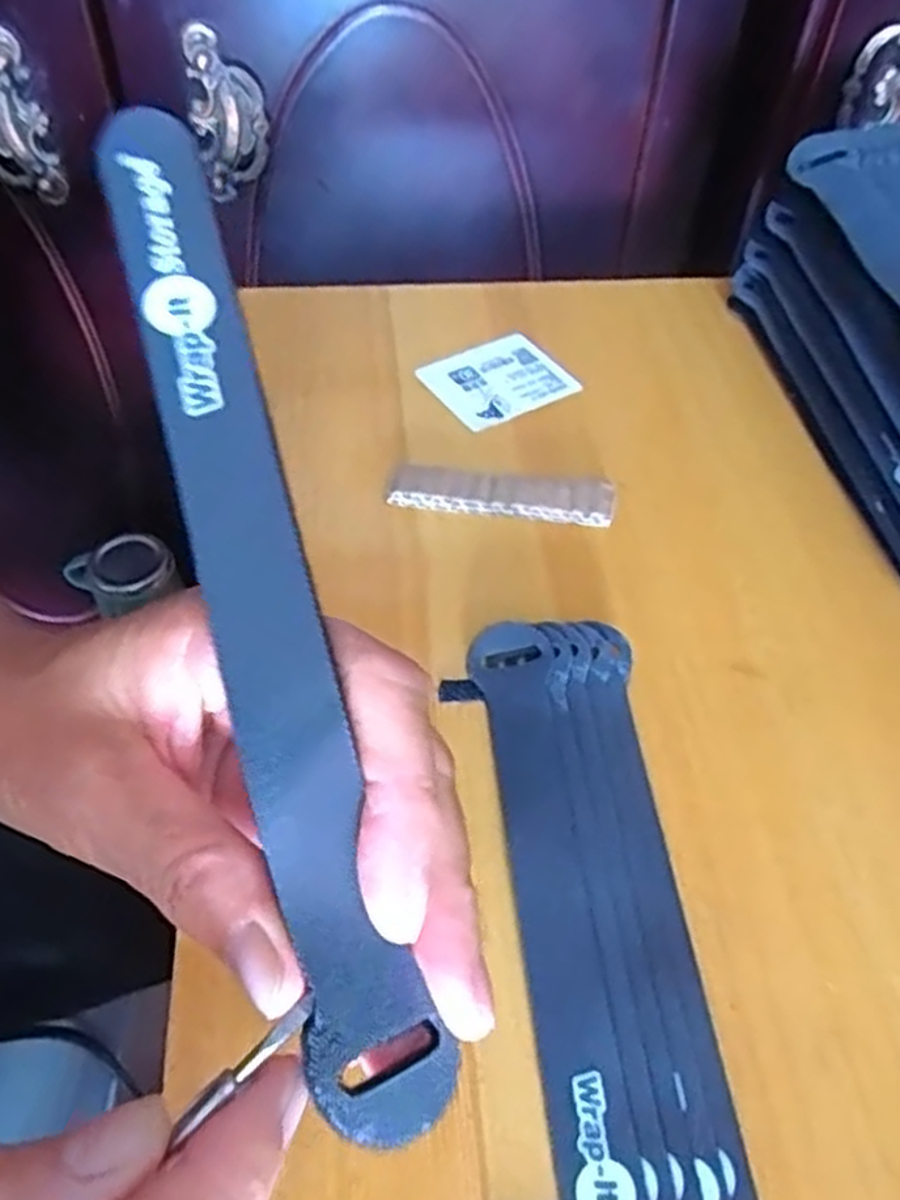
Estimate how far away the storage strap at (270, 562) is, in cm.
16.6
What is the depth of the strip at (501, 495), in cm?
34.7
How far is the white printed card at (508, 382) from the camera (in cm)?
39.9
